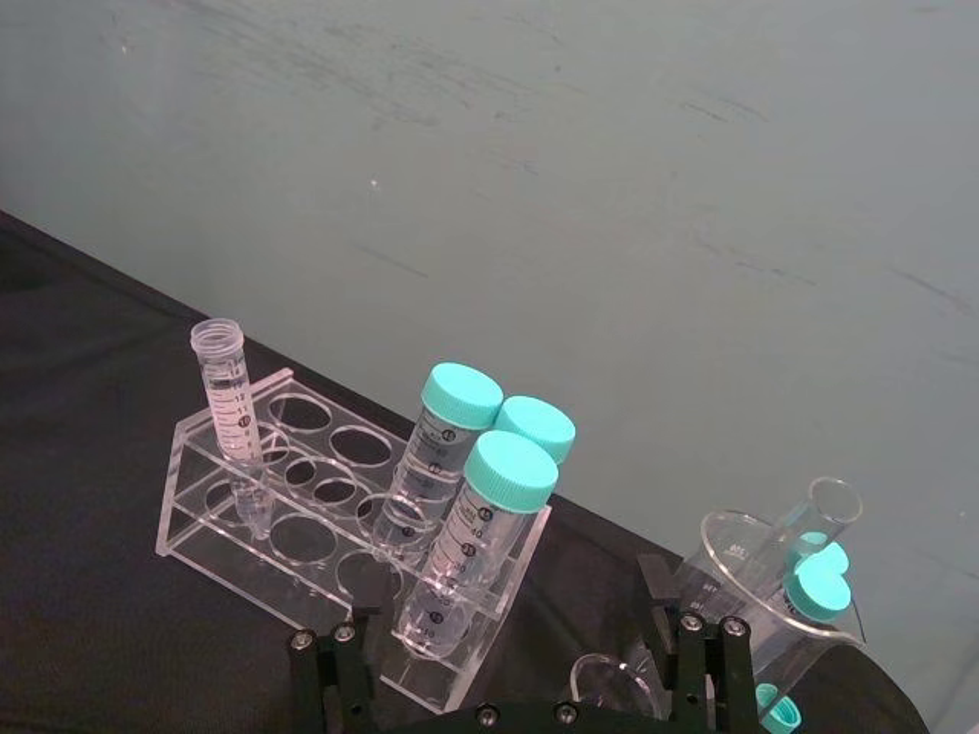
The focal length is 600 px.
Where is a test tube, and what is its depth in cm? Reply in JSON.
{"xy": [216, 337], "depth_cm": 22.6}
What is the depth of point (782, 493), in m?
0.759
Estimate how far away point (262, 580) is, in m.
0.283
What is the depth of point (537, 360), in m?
0.795
